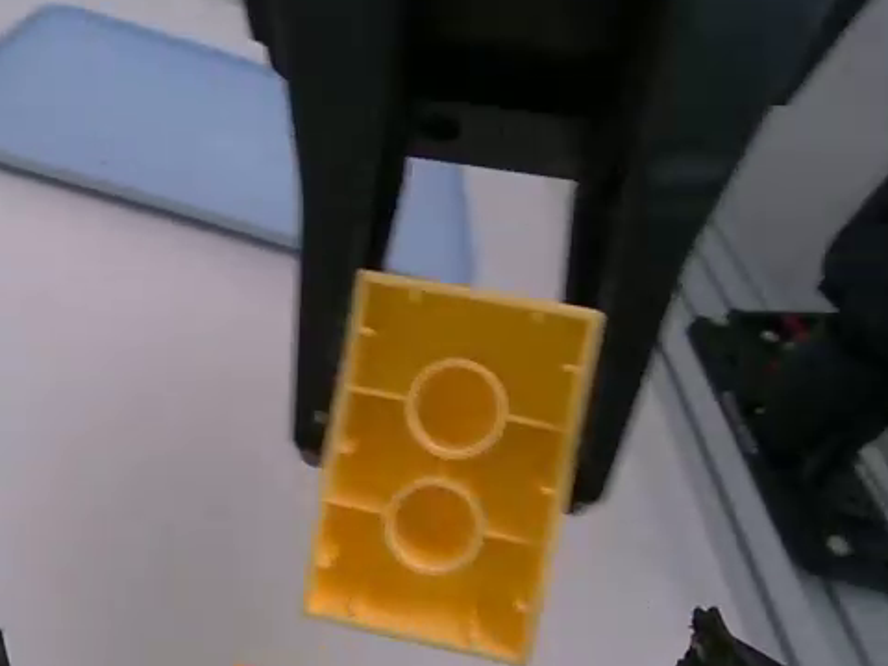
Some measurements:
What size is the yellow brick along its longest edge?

Approximately 1.8 inches.

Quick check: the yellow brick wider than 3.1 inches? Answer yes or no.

No.

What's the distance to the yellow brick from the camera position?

Approximately 3.8 inches.

